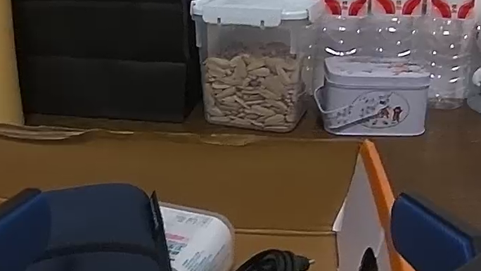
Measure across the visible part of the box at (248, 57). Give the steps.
Physical span ~ 11.1 cm
Edges: (199, 52), (310, 65)
Span in pixels = sqrt((310 - 199)**2 + (65 - 52)**2) = 112 px
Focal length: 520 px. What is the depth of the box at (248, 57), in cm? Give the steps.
Distance from the camera = focal length * physical span / span in pixels = 520 * 11.1 / 112 = 51.5 cm
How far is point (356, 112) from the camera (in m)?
0.501
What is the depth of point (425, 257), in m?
0.110
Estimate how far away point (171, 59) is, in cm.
53.8
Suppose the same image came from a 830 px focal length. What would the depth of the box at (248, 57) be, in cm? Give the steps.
Distance from the camera = focal length * physical span / span in pixels = 830 * 11.1 / 112 = 82.3 cm
